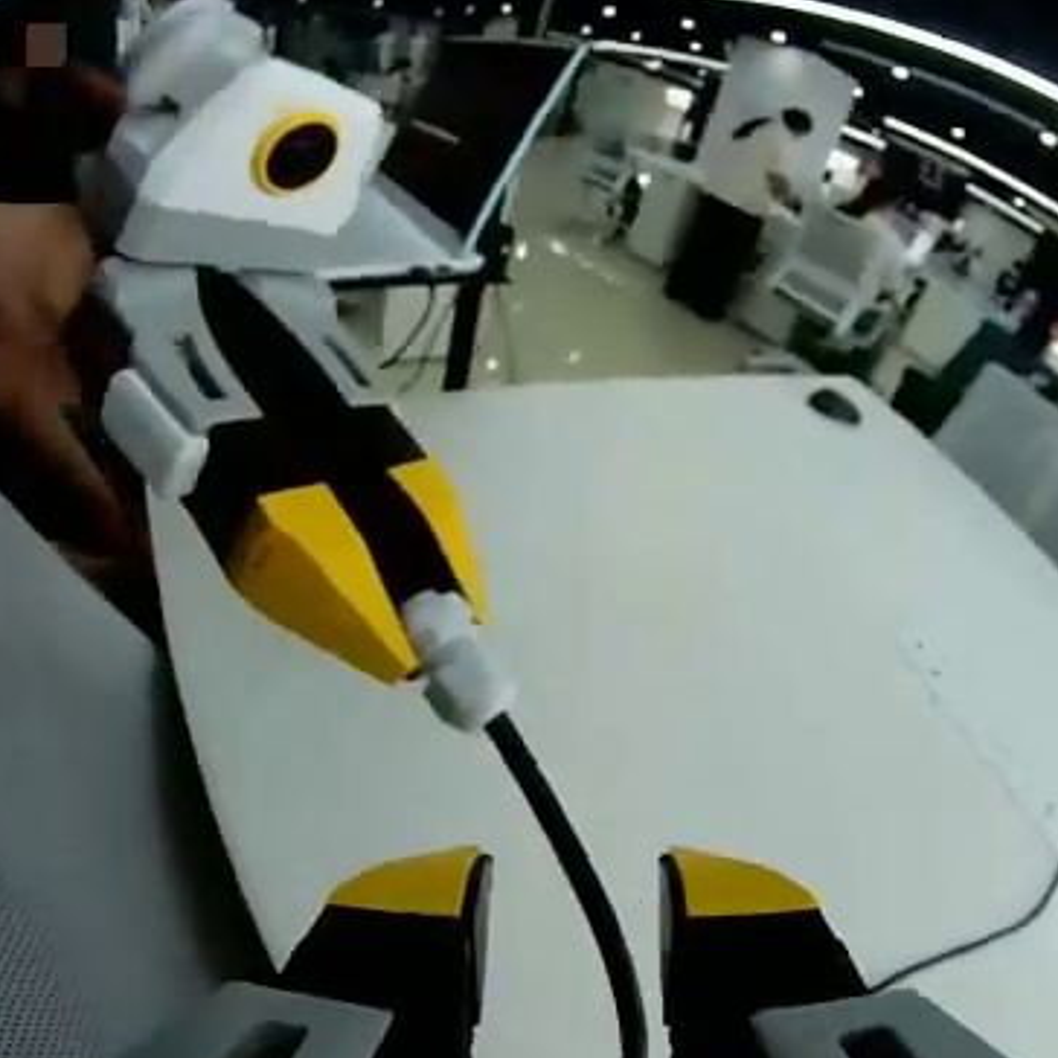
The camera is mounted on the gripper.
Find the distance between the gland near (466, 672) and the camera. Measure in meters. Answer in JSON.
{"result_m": 0.132}
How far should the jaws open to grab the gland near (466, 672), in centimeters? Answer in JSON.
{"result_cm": 1.7}
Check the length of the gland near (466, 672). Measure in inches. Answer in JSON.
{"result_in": 1.3}
